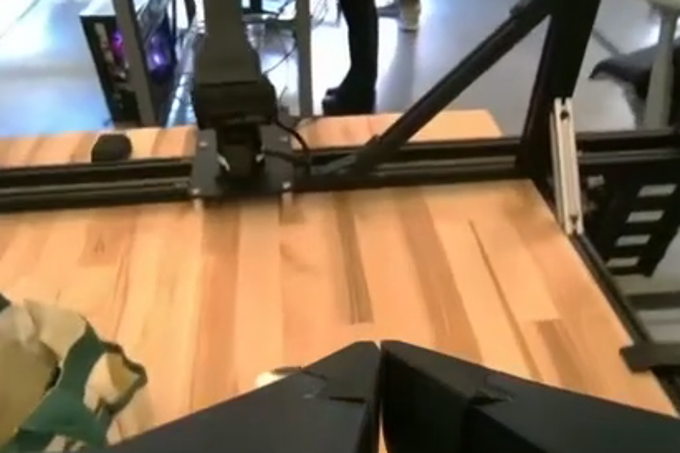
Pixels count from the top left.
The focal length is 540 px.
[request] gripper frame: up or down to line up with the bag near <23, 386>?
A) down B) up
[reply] A
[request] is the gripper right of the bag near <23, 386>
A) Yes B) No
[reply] A
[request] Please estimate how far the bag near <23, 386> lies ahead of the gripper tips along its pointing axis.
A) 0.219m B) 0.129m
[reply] A
